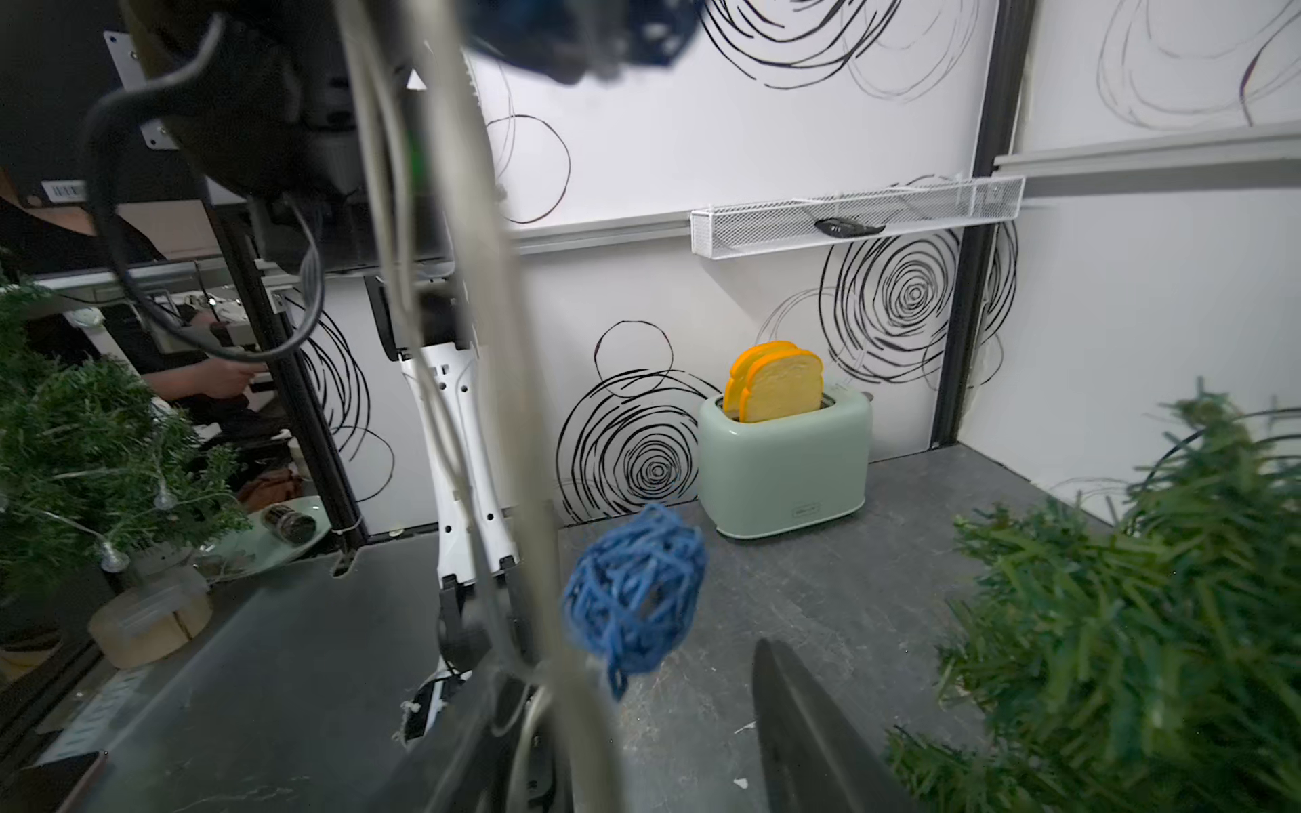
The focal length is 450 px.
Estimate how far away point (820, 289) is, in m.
0.718
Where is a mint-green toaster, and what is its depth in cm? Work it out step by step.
Pixel: (783, 472)
Opposite edges: (699, 472), (868, 454)
Apparent size = √((868 − 699)² + (472 − 454)²) = 170 px
Real size ≈ 22.3 cm
Distance = focal length × real size ÷ apparent size = 450 × 22.3 ÷ 170 = 59.0 cm
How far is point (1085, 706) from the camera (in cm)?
12.0
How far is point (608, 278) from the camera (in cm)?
64.7
